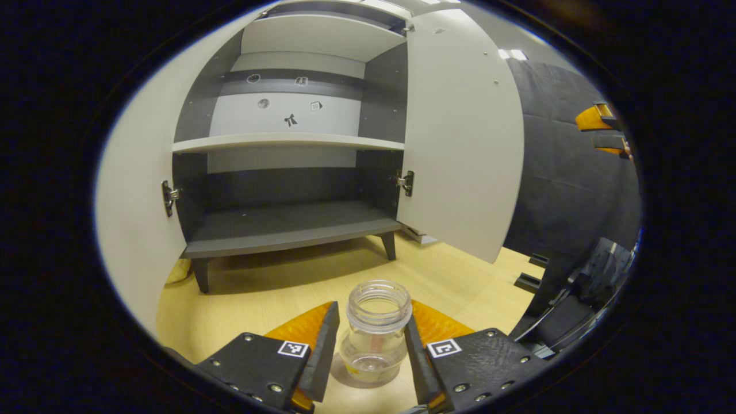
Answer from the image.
Find the distance between the cabinet near x=287, y=230 and pixel x=369, y=181. Report lengths in inches. Answer in a sentence. If something is missing from the image, reply "unknown". -> The estimated distance from pixel x=369, y=181 to the cabinet near x=287, y=230 is 11.6 in.
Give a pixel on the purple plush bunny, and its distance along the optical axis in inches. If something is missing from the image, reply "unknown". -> unknown
Pixel x=377, y=94 from pixel x=393, y=253, distance, in inches? Answer in a sentence. -> Pixel x=393, y=253 lies at a distance from pixel x=377, y=94 of about 21.8 in.
Checking: how far is pixel x=355, y=311 from my camera right now, in inches? Answer in a sentence. -> Pixel x=355, y=311 lies at roughly 4.1 in from the camera.
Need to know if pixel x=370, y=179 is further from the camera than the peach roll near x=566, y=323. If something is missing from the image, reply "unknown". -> unknown
